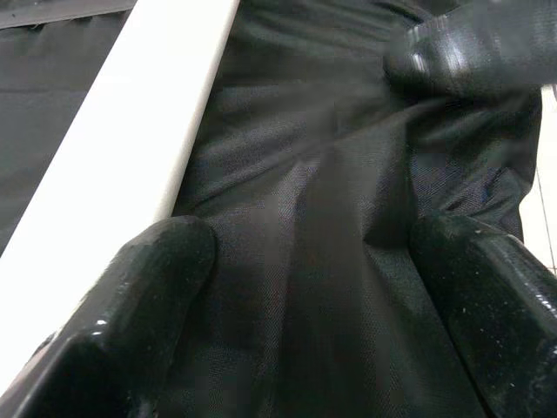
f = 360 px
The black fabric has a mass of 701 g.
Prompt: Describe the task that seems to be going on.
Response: The gripper seems to be handling a piece of black fabric.

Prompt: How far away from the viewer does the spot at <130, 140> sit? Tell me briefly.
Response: Looks like 106 millimeters.

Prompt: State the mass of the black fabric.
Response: The black fabric has a mass of 701 g.

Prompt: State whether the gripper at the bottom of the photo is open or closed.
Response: The gripper is open, with its two fingers spread apart.

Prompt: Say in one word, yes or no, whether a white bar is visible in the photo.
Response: Yes

